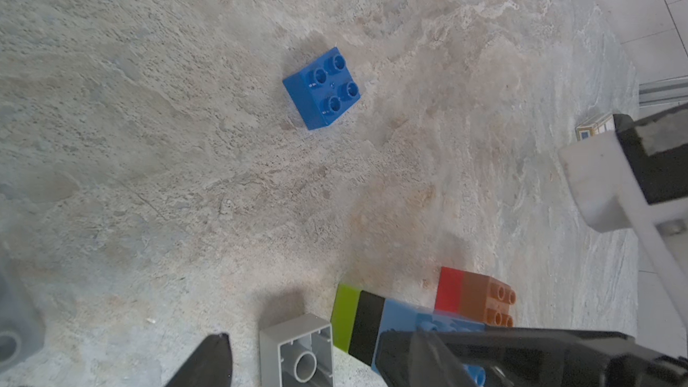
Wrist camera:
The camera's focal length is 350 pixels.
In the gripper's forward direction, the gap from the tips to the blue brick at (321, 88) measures 11.9 cm.
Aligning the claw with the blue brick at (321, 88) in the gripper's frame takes 0.1 cm left and 2.8 cm up.
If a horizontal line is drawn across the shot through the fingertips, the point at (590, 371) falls below it.
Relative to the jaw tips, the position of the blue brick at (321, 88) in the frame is higher.
